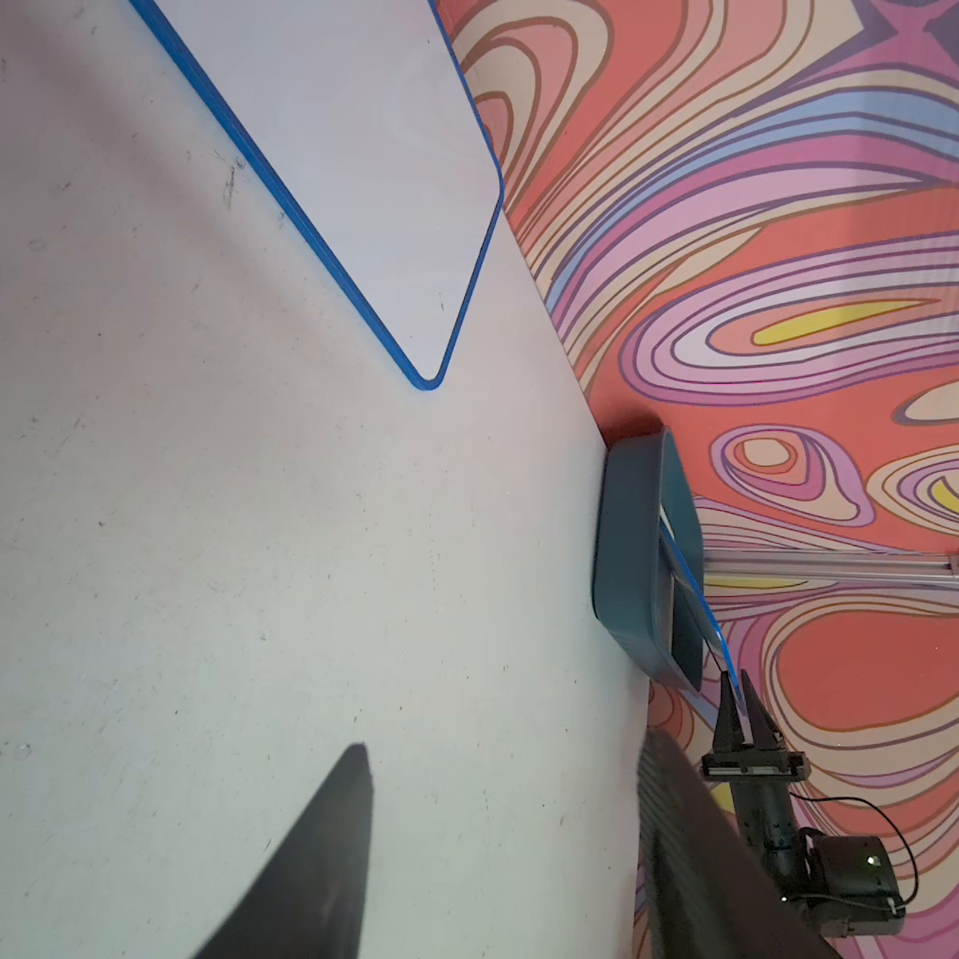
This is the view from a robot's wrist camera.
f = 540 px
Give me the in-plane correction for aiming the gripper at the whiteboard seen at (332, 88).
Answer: I'd say 0.077 m to the left and 0.127 m up.
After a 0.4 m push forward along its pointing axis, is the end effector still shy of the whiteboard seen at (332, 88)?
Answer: No.
